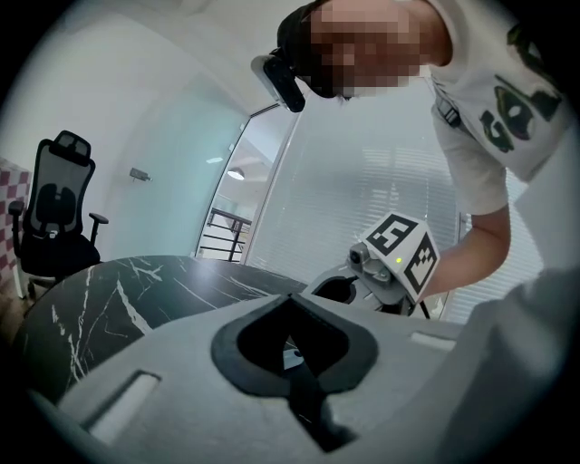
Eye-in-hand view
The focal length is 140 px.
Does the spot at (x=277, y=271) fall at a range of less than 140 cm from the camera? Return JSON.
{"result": true}
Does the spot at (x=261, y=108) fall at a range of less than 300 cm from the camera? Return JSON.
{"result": true}
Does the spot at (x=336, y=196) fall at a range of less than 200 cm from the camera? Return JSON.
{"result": true}
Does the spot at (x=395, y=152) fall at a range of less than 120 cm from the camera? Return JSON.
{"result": true}
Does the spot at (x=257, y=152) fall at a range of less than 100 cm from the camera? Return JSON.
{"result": false}
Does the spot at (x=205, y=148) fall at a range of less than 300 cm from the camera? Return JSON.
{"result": true}
